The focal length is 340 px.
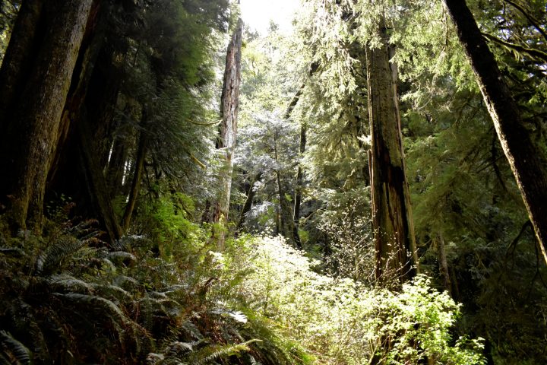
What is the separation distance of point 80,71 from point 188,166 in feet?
8.90

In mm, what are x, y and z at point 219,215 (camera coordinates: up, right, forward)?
(-987, -1600, 10094)

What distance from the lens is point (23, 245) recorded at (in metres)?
2.45

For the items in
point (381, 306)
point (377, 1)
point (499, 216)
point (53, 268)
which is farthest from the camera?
point (499, 216)

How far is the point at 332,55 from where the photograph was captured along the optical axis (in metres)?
6.61

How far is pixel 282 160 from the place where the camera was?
58.5 feet

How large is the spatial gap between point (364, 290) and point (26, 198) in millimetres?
4330

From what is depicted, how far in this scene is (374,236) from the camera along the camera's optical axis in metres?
5.26

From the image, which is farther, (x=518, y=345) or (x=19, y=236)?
(x=518, y=345)

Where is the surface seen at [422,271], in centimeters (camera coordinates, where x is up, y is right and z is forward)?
(-233, 390, 883)

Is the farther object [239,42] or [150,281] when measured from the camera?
[239,42]

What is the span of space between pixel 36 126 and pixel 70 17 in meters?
1.49

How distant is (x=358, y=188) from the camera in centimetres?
1070

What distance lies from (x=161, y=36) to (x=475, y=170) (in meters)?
6.91

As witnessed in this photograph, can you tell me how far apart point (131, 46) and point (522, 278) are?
9581 millimetres

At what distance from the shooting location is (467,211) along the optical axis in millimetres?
8008

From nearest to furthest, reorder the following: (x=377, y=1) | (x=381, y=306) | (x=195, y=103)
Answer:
(x=381, y=306), (x=377, y=1), (x=195, y=103)

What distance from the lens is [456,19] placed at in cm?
358

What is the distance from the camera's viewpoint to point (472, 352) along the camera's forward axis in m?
4.26

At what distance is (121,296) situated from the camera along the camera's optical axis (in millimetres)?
2504

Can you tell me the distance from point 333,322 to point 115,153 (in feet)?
17.7

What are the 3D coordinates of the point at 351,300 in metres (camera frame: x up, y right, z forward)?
(-1.57, 1.04, 4.49)

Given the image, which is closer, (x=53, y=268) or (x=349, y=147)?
(x=53, y=268)
